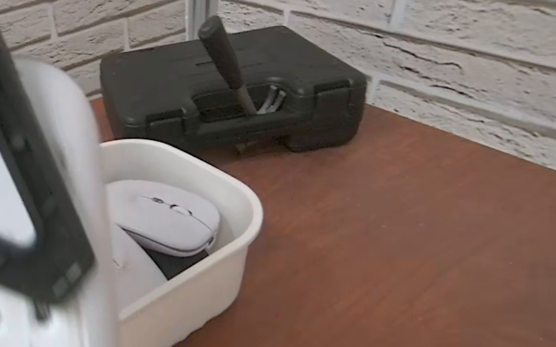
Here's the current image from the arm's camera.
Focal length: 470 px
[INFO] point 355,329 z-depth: 332mm.
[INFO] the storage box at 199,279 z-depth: 290mm.
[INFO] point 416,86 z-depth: 643mm.
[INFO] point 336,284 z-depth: 363mm.
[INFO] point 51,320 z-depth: 86mm.
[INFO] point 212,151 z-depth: 511mm.
